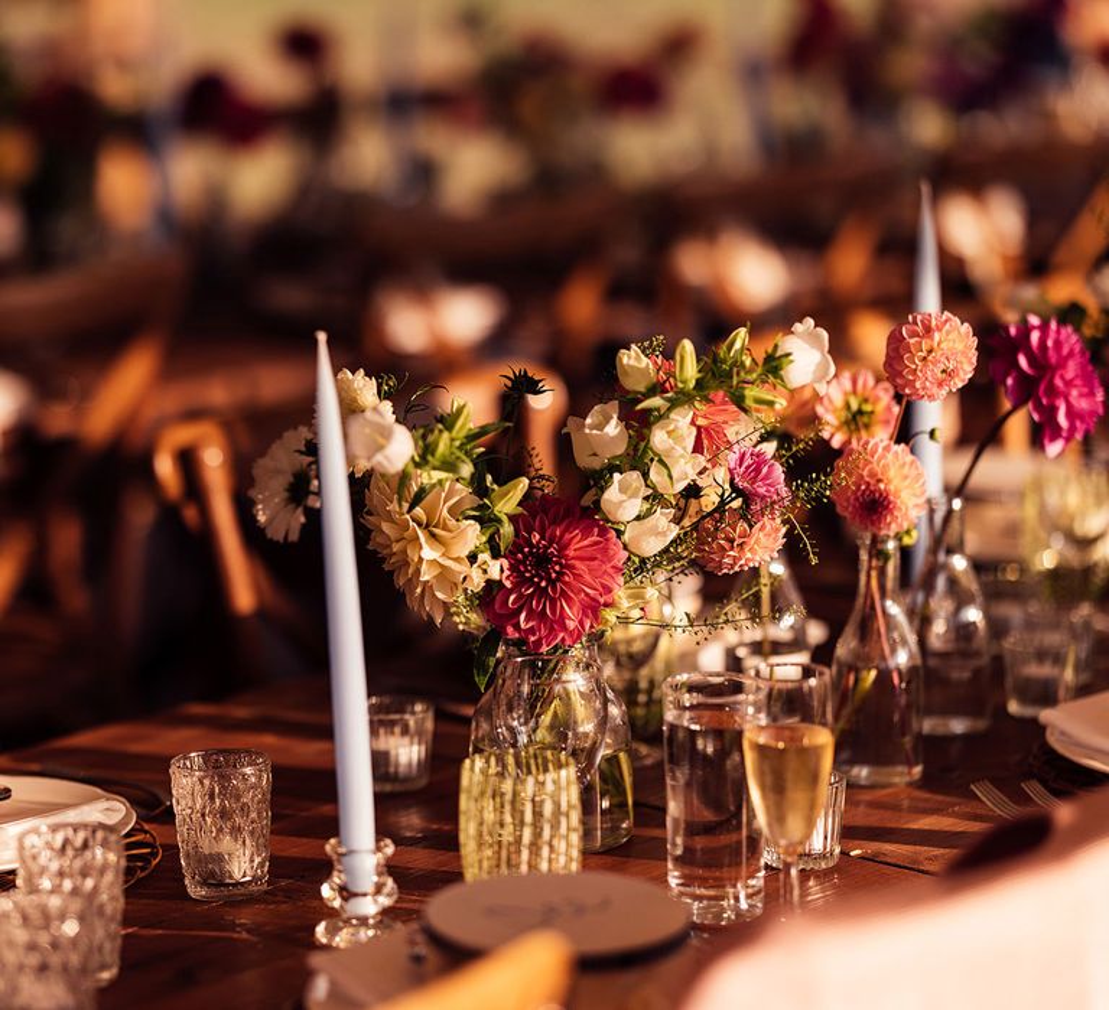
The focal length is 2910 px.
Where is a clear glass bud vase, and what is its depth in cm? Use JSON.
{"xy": [878, 677], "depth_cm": 184.2}
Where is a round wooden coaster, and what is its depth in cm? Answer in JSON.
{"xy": [562, 909], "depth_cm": 141.0}
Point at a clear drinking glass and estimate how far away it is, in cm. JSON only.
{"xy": [712, 794], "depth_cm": 158.7}
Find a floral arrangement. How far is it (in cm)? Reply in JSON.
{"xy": [545, 540], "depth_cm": 162.0}
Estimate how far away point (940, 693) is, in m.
1.99
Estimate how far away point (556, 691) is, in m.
1.67
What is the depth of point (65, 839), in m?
1.50
